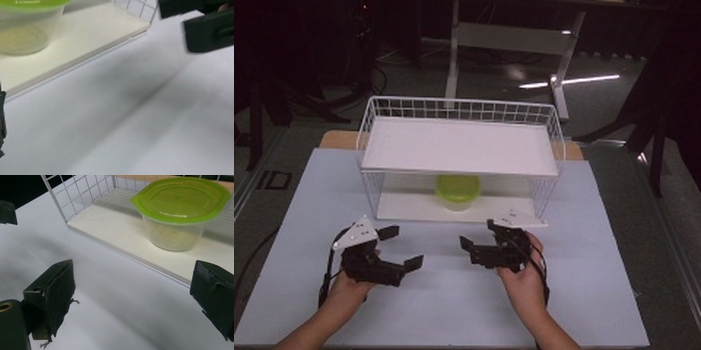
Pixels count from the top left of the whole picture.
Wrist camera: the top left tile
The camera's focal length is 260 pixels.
Camera-to-spot at (151, 134) range in centimetres?
It's roughly 24.9 centimetres from the lens.
Find the depth of the spot at (182, 54). Use centimetres.
About 38.5 centimetres.
Need to know the nearer one: the container at (12, 1) or the spot at (155, 31).
The container at (12, 1), I think.
If I'm looking through this camera, how far away is the spot at (181, 30) in centimetres?
About 44.6 centimetres.
Please compute the straight-line distance between the container at (12, 1) and the spot at (76, 132). Use centimetres.
Best guess: 12.0 centimetres.
